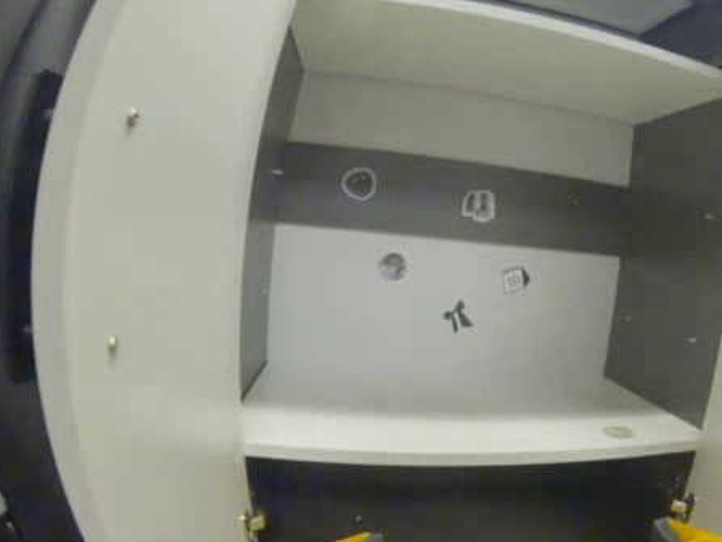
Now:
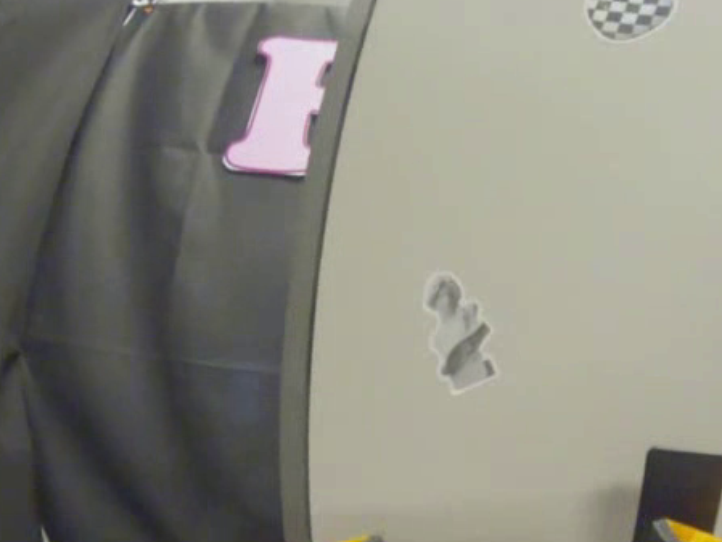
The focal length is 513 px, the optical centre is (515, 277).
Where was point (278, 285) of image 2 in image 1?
hidden
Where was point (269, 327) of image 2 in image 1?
hidden
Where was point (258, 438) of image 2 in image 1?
hidden
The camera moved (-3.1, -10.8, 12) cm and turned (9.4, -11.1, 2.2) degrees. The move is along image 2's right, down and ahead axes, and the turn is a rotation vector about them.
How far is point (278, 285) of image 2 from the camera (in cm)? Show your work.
Match in image 1: hidden, so can't triangulate
Depth ≈ 80.5 cm
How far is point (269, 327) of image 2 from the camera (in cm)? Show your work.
Match in image 1: hidden, so can't triangulate
Depth ≈ 78.6 cm
